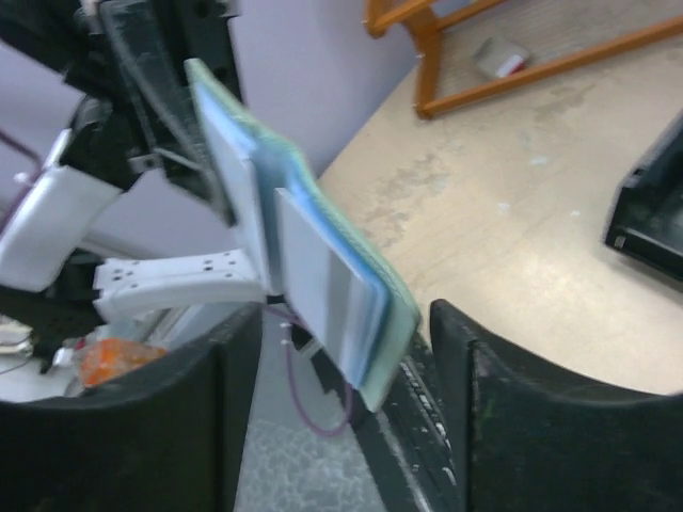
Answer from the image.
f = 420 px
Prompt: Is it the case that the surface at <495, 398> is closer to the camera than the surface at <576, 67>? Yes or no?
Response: Yes.

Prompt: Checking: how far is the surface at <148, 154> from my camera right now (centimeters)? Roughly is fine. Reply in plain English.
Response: It's roughly 26 cm from the lens.

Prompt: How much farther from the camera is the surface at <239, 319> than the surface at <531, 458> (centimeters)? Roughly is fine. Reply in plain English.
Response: 5 cm behind.

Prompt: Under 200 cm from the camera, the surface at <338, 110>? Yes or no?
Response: Yes.

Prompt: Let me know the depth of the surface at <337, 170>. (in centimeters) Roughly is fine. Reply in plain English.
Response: 76 cm from the camera.

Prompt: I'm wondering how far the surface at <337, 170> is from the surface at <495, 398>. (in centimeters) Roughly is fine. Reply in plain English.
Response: 71 cm or so.

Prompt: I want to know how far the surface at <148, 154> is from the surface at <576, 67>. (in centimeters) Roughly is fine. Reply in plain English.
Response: Close to 51 cm.

